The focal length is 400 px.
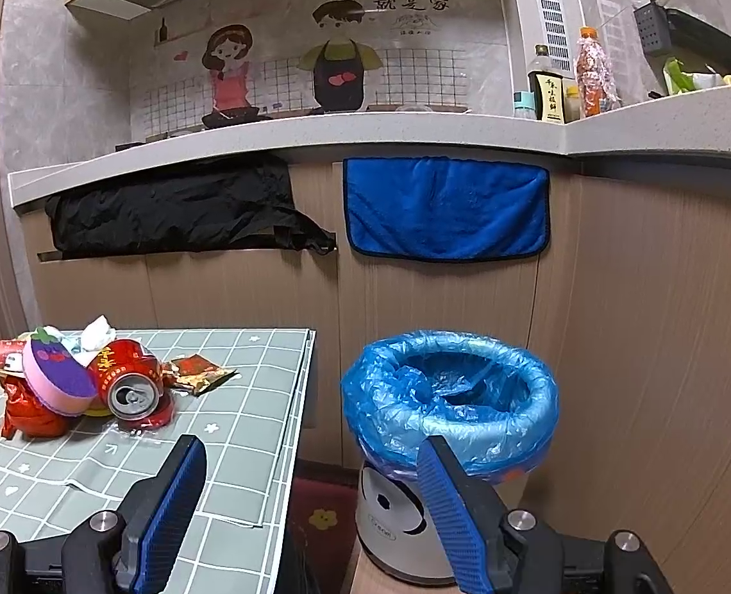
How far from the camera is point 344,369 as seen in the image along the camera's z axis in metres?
0.773

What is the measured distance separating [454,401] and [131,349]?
17.09 inches

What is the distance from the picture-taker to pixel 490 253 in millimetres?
650

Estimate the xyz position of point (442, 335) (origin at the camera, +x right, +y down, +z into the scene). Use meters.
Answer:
(0.111, 0.053, 0.559)

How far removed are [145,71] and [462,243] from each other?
4.507 ft

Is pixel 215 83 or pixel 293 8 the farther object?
pixel 215 83

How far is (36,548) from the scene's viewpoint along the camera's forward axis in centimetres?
4.9

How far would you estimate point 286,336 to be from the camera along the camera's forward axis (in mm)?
546

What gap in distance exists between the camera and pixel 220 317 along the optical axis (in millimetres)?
786

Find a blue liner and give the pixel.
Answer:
(448,401)

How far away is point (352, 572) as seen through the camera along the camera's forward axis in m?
0.470

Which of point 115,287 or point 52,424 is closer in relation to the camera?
point 52,424

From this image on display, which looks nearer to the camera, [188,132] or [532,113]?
[532,113]

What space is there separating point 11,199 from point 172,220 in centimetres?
62.4

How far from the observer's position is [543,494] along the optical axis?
23.88 inches

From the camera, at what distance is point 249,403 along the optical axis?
0.395 meters

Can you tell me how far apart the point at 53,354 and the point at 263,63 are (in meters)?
1.178

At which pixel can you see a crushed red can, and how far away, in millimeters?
(131, 382), 320 millimeters

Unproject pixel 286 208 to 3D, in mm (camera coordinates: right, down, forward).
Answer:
(-138, -161, 685)

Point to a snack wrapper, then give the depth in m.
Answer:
[198,373], 0.440 m
